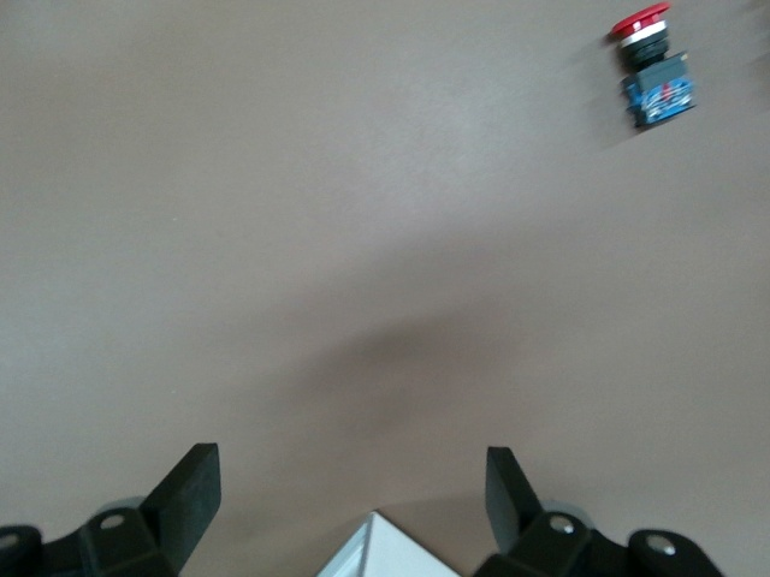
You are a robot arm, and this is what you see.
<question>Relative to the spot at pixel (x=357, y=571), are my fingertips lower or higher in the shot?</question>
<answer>Higher.</answer>
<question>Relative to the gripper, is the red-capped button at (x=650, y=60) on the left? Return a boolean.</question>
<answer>False</answer>
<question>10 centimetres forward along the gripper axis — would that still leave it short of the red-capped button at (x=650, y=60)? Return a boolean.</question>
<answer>True</answer>
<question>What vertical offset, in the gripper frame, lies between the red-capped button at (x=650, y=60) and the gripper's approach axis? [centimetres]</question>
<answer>Up 20.7 centimetres.</answer>
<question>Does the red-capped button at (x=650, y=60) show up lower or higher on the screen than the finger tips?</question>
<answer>Higher.</answer>
